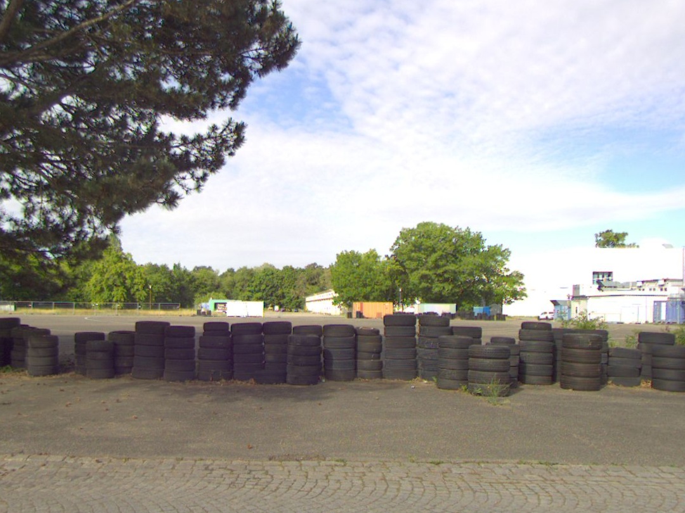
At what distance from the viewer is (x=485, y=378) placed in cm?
1013

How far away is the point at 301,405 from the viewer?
28.5 feet

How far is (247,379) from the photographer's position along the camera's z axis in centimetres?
1112

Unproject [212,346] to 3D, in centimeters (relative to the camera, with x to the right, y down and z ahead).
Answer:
(-265, 176, 1241)

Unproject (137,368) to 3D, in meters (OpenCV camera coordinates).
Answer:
(-4.23, 2.23, 12.35)

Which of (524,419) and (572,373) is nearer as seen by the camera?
(524,419)

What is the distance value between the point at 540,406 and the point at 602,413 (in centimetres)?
77

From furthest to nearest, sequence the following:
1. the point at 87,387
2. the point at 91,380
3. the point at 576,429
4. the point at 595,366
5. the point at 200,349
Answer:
1. the point at 595,366
2. the point at 200,349
3. the point at 91,380
4. the point at 87,387
5. the point at 576,429

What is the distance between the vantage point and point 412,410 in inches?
337

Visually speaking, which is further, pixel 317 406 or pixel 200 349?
pixel 200 349

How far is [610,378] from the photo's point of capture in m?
13.4

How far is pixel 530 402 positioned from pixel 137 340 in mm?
7510

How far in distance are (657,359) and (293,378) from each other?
7350 mm

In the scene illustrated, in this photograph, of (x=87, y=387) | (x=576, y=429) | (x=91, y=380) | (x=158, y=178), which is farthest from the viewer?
(x=91, y=380)

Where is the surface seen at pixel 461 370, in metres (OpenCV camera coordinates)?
(2.12, 2.02, 11.74)

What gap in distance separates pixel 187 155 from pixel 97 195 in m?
4.98

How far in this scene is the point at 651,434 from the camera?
25.4ft

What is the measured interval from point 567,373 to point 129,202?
870 cm

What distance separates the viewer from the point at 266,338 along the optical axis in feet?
41.8

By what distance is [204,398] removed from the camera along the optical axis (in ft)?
29.4

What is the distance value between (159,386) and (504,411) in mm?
5365

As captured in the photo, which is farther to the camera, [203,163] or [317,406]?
[203,163]

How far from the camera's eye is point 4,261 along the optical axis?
1474 cm
